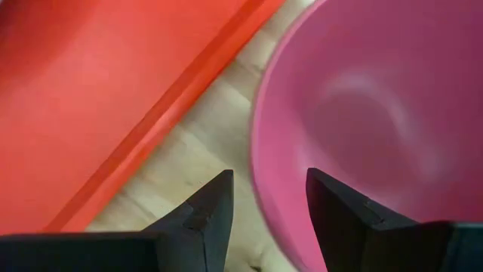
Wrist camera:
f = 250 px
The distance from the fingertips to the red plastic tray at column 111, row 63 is 14 cm.
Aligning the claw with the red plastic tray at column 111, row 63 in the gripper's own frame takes 10 cm left and 4 cm up.
